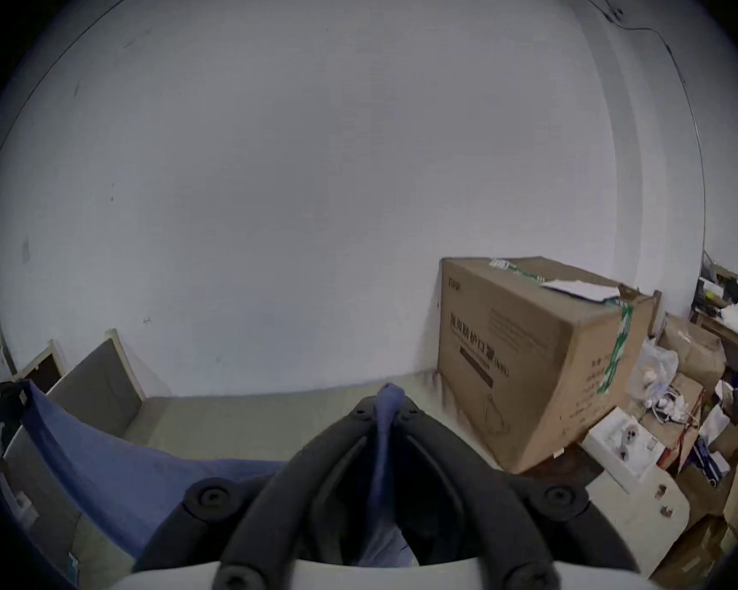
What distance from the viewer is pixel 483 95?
0.68 m

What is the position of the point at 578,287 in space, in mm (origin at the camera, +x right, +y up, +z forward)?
(551, 23, 481)

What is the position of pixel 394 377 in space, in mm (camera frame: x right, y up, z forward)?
(108, -359, 1016)

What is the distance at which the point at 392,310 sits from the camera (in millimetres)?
926

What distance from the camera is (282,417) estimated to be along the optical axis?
31.79 inches

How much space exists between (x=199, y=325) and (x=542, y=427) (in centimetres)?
117.2

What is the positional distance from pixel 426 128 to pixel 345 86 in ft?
1.07

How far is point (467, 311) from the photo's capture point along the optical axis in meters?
0.75

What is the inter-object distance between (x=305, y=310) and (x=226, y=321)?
0.32 metres

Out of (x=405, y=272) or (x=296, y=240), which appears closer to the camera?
(x=296, y=240)

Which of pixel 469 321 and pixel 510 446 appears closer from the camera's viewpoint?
pixel 510 446

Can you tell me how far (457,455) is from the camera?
0.199 feet

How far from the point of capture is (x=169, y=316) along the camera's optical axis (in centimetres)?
78.0

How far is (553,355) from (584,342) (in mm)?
74

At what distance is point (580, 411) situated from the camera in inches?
17.11

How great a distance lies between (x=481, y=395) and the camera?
0.68 metres

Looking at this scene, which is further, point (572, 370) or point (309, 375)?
point (309, 375)

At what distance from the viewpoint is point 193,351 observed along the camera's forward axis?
2.756 ft

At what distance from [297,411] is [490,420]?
0.69 m

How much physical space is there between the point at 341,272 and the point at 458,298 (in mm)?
421

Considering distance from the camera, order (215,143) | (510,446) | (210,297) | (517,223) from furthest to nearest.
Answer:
1. (517,223)
2. (210,297)
3. (215,143)
4. (510,446)

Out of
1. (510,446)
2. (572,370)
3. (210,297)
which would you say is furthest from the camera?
(210,297)

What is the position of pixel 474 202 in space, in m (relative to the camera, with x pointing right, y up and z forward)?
(0.401, 0.356, 0.829)
